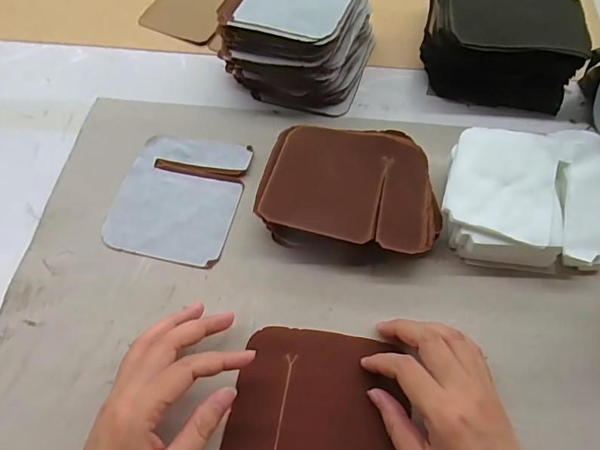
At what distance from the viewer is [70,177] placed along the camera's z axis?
1.398ft

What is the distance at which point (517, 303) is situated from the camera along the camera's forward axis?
353 millimetres

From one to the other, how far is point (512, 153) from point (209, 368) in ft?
1.00

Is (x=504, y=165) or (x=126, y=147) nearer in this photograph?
(x=504, y=165)

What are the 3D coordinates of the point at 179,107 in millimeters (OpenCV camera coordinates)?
(-125, -124, 467)

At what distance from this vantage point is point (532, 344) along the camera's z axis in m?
0.34

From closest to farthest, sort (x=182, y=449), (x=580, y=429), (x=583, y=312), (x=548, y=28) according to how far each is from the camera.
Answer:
1. (x=182, y=449)
2. (x=580, y=429)
3. (x=583, y=312)
4. (x=548, y=28)

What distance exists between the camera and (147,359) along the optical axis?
11.90 inches

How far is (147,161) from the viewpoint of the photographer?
1.403 feet

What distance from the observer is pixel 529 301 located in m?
0.35

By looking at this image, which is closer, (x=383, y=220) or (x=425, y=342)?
(x=425, y=342)

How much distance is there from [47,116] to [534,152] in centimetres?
47.9

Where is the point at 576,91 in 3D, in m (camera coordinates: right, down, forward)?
(0.307, -0.149, 0.460)

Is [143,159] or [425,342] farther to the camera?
[143,159]

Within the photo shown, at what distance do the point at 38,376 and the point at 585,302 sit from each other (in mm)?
436

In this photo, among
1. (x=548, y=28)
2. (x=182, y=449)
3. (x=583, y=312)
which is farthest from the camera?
(x=548, y=28)

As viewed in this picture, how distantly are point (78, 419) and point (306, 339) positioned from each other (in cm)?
17.0

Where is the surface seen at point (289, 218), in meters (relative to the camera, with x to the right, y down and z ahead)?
(-0.008, -0.005, 0.360)

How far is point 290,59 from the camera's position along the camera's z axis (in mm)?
402

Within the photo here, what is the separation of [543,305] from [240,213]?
0.905ft

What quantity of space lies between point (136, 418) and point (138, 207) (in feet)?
0.66

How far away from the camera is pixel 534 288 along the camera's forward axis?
1.173 feet

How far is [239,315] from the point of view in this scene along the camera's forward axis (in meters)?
0.36
